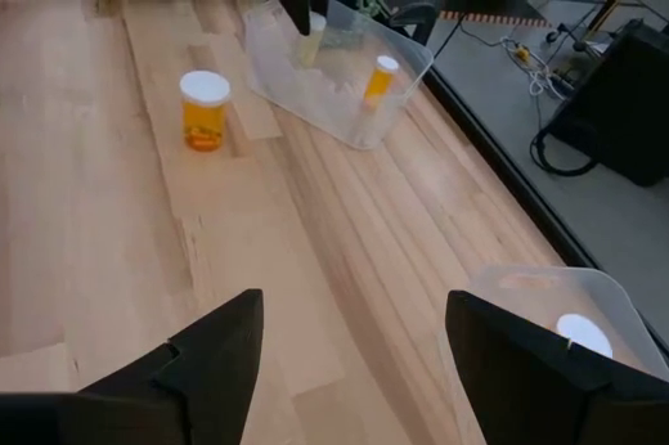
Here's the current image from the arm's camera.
Side to side, the width of the round white cap at pixel (205, 88) is about 44 millimeters.
In this image, the depth of the round white cap at pixel (205, 88) is roughly 382 millimeters.
